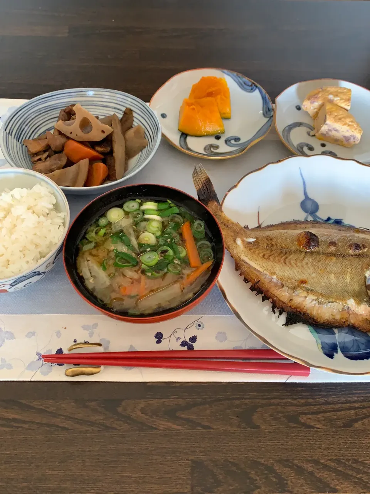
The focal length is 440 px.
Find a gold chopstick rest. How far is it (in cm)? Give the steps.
Location: (82, 368)
Edges: (79, 375), (87, 342)
Span in pixels = sqrt((87 - 79)^2 + (375 - 342)^2) = 34 px
Actual span ≈ 2.4 cm
Depth = focal length * actual span / span in pixels = 440 * 2.4 / 34 = 31.1 cm
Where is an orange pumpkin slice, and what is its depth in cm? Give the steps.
Location: (200, 117)
Edges: (179, 112), (223, 123)
Span in pixels = sqrt((223 - 179)^2 + (123 - 112)^2) = 45 px
Actual span ≈ 4.5 cm
Depth = focal length * actual span / span in pixels = 440 * 4.5 / 45 = 44.0 cm
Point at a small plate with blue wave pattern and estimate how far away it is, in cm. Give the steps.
Location: (236, 127)
Edges: (151, 107), (271, 120)
Span in pixels = sqrt((271 - 151)^2 + (120 - 107)^2) = 121 px
Actual span ≈ 12.8 cm
Depth = focal length * actual span / span in pixels = 440 * 12.8 / 121 = 46.5 cm
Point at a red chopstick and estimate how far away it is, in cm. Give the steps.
Location: (196, 365)
Edges: (44, 359), (308, 369)
Span in pixels = sqrt((308 - 44)^2 + (369 - 359)^2) = 264 px
Actual span ≈ 19.1 cm
Depth = focal length * actual span / span in pixels = 440 * 19.1 / 264 = 31.8 cm
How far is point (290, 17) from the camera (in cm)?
65.1
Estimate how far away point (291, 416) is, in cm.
31.2
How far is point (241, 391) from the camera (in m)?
0.319
